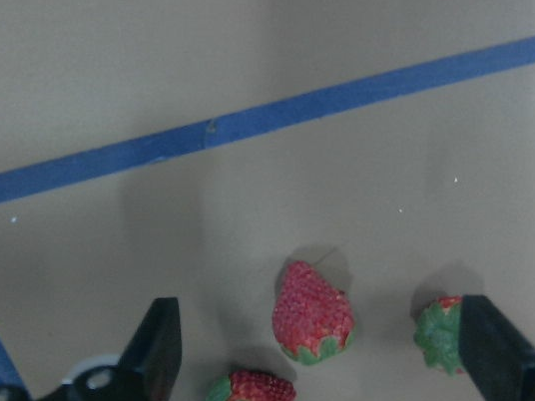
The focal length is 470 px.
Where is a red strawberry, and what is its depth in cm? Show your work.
Location: (313, 321)
Edges: (300, 361), (326, 283)
Apparent span = √((326 − 300)² + (361 − 283)²) = 82 px
True span ≈ 3.0 cm
Depth = focal length × true span / apparent span = 470 × 3.0 / 82 = 17.2 cm
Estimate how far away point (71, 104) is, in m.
0.146
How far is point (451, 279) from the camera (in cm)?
20.2
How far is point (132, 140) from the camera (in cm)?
15.4
